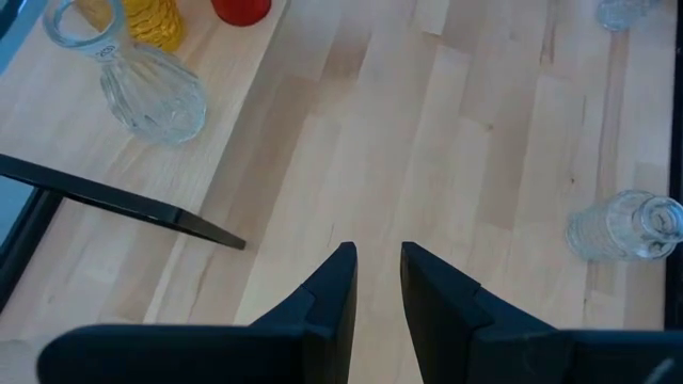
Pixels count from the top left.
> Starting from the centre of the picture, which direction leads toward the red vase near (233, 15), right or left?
left
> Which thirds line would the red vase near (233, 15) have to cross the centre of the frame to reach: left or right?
right
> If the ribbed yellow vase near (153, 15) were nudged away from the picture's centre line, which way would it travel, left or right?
left
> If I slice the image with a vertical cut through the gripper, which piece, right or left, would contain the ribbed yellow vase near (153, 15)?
left
